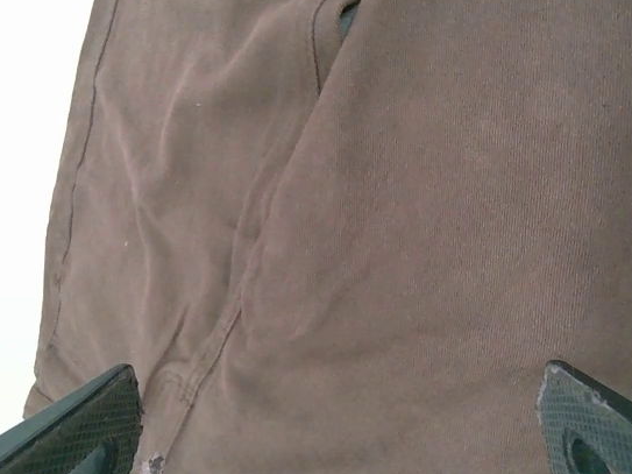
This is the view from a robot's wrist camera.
the surface at (x=121, y=402) observed depth: 9.0cm
measured depth of the surface at (x=460, y=68): 21.7cm
farther from viewpoint the surface at (x=311, y=191) vs the surface at (x=623, y=126): the surface at (x=311, y=191)
measured distance the surface at (x=116, y=107) to the surface at (x=175, y=207): 10.1cm
distance from camera to the surface at (x=116, y=107): 36.3cm
est. distance the surface at (x=121, y=402) to the surface at (x=311, y=191): 19.3cm
